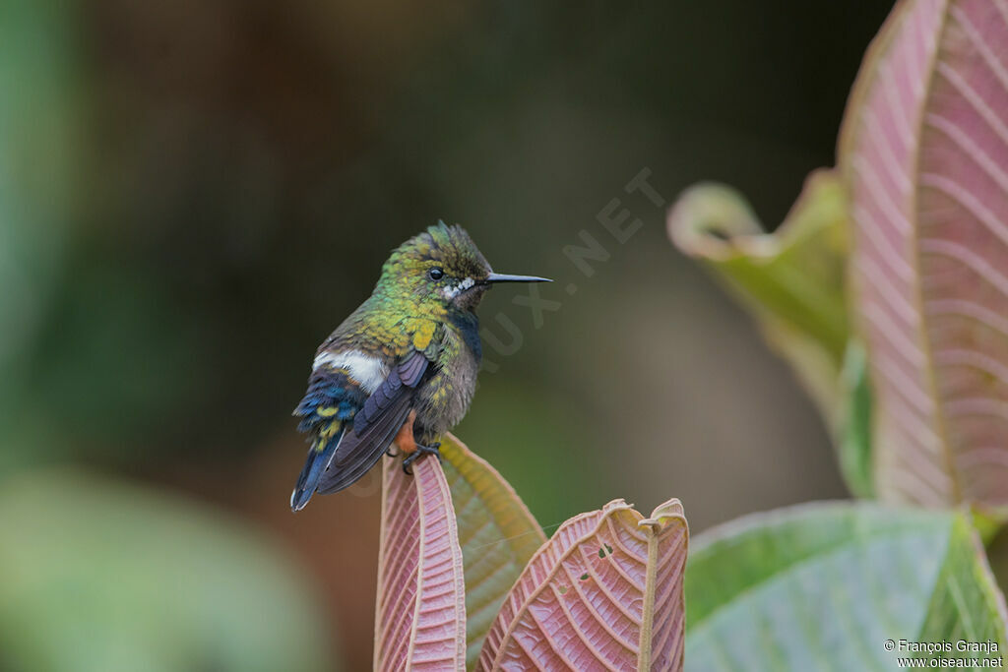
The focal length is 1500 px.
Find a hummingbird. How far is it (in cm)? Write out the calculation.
Location: (397, 363)
Endpoints: (298, 510), (472, 240)
Apparent size = sqrt((472 - 298)**2 + (510 - 240)**2) = 321 px
Real size ~ 6.3 cm
Depth = focal length * real size / apparent size = 1500 * 6.3 / 321 = 29.4 cm
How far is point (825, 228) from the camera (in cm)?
43.2
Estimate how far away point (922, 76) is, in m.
0.338
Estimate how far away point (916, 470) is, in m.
0.381
